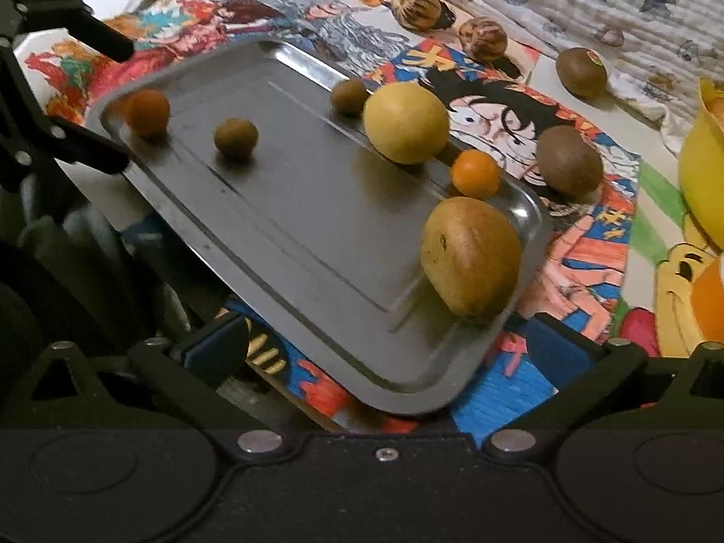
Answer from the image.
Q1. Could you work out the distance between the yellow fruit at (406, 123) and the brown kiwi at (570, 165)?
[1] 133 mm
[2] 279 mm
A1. 1

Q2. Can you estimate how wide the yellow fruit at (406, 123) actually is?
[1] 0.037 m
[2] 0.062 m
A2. 2

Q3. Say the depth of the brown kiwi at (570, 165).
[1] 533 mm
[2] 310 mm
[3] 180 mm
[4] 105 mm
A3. 2

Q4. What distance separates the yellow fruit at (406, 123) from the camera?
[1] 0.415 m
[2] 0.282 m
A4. 2

